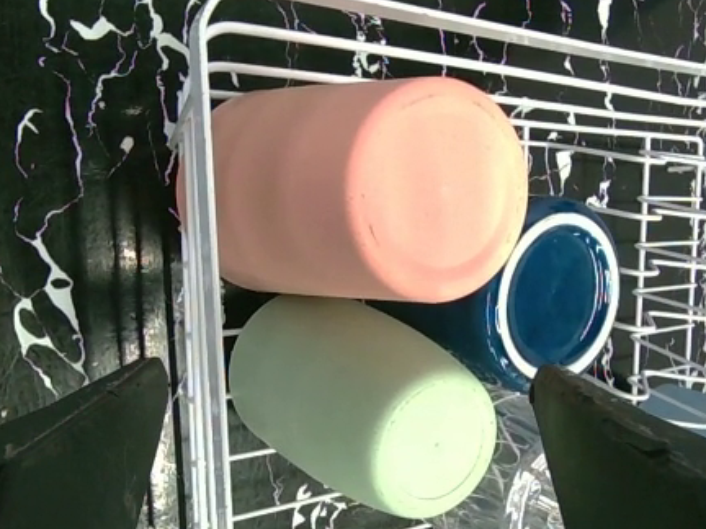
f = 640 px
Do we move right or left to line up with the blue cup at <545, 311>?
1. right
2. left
1. right
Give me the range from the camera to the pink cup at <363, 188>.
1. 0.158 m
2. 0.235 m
1. 0.158 m
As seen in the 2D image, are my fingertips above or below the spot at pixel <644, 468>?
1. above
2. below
1. above
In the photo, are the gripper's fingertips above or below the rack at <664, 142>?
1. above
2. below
2. below
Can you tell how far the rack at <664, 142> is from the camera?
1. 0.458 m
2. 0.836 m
1. 0.458 m
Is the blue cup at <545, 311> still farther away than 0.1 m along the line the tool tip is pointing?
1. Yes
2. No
2. No
